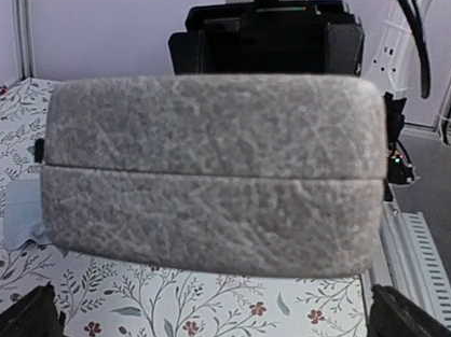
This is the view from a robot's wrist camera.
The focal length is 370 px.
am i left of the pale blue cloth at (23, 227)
No
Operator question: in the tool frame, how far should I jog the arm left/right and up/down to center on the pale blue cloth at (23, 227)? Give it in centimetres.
23.9 cm left and 20.3 cm down
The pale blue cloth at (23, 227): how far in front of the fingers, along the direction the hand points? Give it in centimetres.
25.0 cm
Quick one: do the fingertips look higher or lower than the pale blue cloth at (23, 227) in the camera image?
Lower
